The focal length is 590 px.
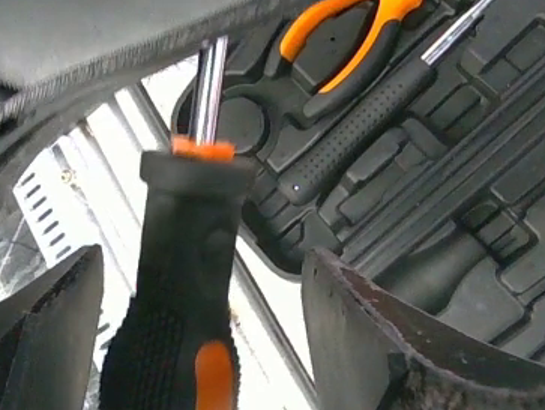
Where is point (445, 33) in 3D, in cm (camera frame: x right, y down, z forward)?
(9.0, -9.0, 31.6)

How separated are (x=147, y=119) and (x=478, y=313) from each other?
0.786 feet

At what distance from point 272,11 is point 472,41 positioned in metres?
0.23

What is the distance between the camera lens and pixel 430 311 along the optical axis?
0.33 m

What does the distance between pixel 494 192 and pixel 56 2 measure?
252 millimetres

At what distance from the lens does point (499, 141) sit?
0.983 feet

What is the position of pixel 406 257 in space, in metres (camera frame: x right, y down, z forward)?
(0.069, 0.027, 0.321)

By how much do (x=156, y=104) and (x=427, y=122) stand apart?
0.18m

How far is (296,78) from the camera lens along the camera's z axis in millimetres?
350

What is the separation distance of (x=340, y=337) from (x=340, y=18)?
0.26 metres

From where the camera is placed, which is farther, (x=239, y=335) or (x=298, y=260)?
(x=239, y=335)

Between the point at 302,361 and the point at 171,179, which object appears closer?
the point at 171,179

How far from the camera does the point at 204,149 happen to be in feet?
0.38

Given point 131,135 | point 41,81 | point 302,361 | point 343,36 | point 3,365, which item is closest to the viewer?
point 3,365

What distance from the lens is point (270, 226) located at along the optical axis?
0.36 m

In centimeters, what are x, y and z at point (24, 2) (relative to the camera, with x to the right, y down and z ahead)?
(-4.8, -3.9, 10.7)

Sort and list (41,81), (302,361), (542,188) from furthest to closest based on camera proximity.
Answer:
(302,361), (542,188), (41,81)

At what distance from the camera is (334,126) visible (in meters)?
0.34

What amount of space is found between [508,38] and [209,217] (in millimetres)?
241

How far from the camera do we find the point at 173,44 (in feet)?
0.36

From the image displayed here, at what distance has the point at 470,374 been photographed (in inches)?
2.78

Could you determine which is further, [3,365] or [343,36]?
[343,36]

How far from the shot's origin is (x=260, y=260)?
0.38m
